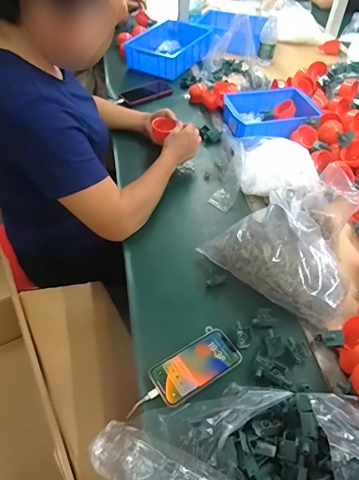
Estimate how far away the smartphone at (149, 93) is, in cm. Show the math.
Edge pixels: (123, 102), (170, 85)
Actual size across the view ≈ 16.2 cm
Size in the image = √((170 − 123)² + (102 − 85)²) = 50 px
Focal length ≈ 380 px
Depth = focal length × actual size / size in the image = 380 × 16.2 / 50 = 123.1 cm
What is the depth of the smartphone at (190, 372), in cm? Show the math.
Edge pixels: (158, 392), (232, 342)
Actual size across the view ≈ 14.8 cm
Size in the image = √((232 − 158)² + (392 − 342)²) = 89 px
Depth = focal length × actual size / size in the image = 380 × 14.8 / 89 = 63.2 cm
